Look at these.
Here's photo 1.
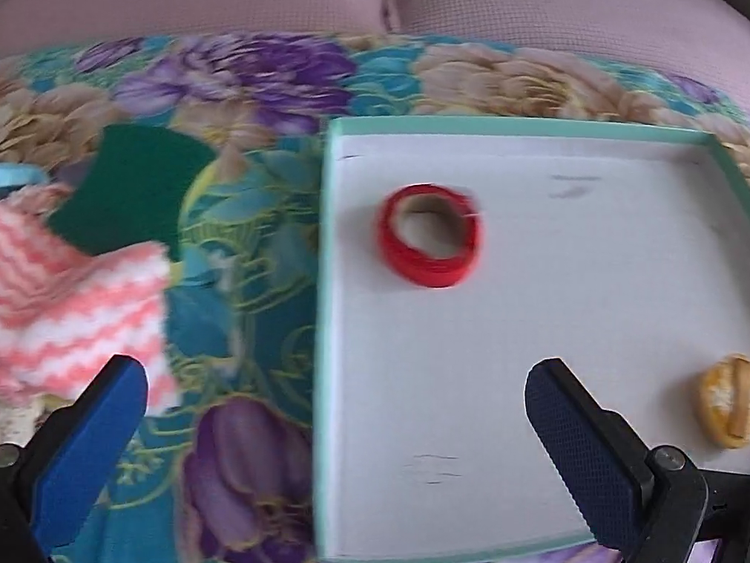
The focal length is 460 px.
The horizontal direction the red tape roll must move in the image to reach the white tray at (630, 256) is right.
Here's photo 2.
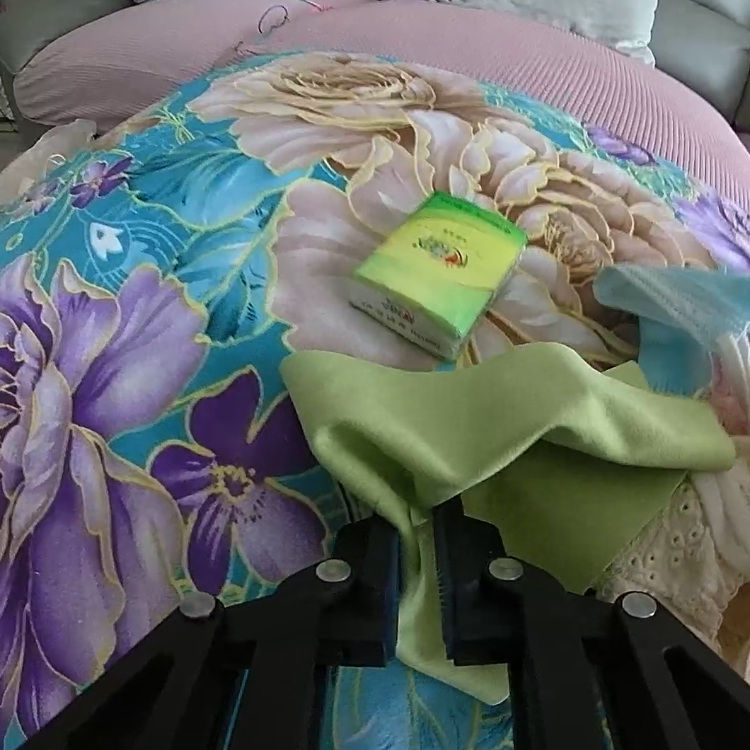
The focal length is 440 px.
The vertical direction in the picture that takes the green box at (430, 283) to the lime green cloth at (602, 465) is down.
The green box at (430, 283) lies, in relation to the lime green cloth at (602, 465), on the left side of it in the image.
